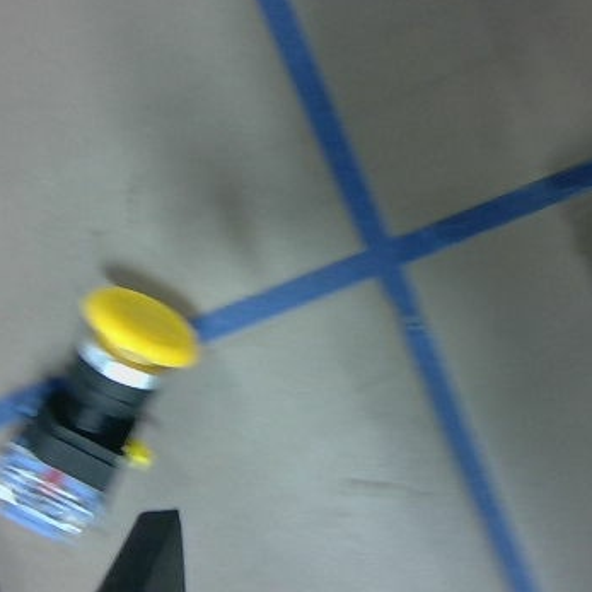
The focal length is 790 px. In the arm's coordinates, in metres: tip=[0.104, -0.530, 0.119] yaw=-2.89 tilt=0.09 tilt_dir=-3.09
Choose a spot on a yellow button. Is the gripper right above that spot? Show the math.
Yellow button: at (137, 326)
Spot straight below the gripper: (364, 356)
Error right in the picture ≈ -0.074 m
Error up in the picture ≈ 0.020 m
Picture right, in the arm's axes = (cos(yaw), sin(yaw)) = (cos(-2.89), sin(-2.89)) = (-0.969, -0.249)
Picture up, in the arm's axes = (-sin(yaw), cos(yaw)) = (0.249, -0.969)
Move = error right * picture right + error up * picture up = -0.074 * (-0.969, -0.249) + 0.020 * (0.249, -0.969) = (0.077, -0.001) m
Target = tip + move = (0.104, -0.530) + (0.077, -0.001) = (0.181, -0.531) m
Length of the move = sqrt(0.077^2 + (-0.001)^2) = 0.077 m
Lined up (within 0.02 m)? 0.077 >= 0.02, so no
